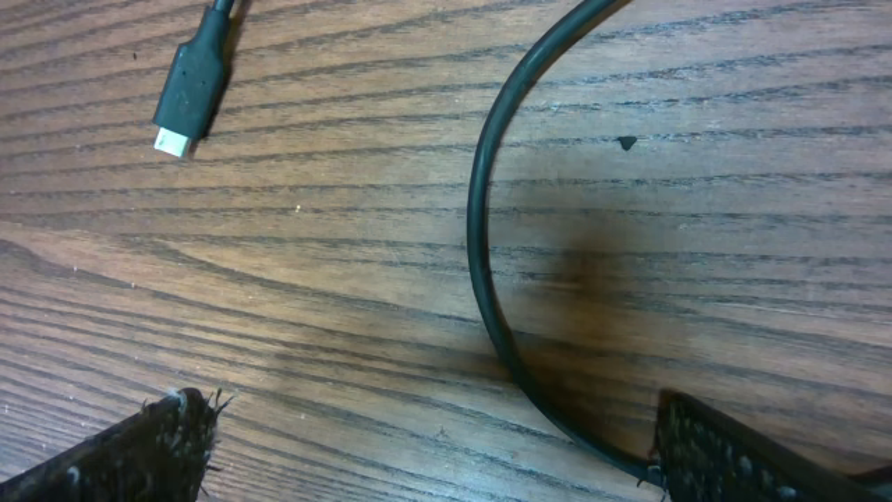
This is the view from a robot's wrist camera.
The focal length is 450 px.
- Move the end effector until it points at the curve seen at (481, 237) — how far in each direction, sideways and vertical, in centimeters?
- Move the gripper 0.9 centimetres right and 2.9 centimetres up.
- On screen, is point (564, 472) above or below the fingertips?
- Point (564, 472) appears below the fingertips in the photo.
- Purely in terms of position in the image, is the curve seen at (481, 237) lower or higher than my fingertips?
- The curve seen at (481, 237) is higher in the image.
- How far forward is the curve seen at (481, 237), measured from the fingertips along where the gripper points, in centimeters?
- Still 2.7 centimetres.
